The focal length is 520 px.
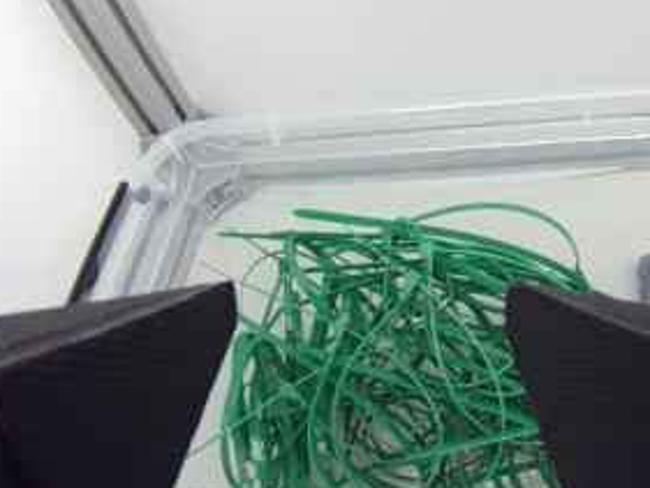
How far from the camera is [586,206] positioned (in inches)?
14.15

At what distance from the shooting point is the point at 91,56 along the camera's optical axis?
357 mm

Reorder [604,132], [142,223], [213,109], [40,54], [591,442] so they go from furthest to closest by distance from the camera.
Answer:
[213,109]
[604,132]
[40,54]
[142,223]
[591,442]

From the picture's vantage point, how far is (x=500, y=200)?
38.6cm

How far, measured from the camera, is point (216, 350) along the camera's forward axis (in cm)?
10.5

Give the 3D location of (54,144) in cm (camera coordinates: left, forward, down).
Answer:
(19.7, 34.0, -6.4)

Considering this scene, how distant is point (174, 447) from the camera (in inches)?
3.47

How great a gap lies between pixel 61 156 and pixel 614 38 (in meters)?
0.409

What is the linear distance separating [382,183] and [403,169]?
0.027 m

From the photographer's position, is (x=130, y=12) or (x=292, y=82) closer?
(x=130, y=12)

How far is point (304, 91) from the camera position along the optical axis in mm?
419

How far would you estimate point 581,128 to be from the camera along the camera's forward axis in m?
0.348

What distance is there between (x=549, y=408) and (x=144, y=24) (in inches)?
15.80

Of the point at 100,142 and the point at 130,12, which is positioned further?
the point at 100,142

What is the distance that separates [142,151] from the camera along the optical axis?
1.442 ft

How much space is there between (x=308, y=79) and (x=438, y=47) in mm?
109

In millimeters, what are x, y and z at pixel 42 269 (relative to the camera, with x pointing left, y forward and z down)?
(198, 332, 25)

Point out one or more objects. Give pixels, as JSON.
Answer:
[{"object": "transparent bin", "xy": [438, 128]}]
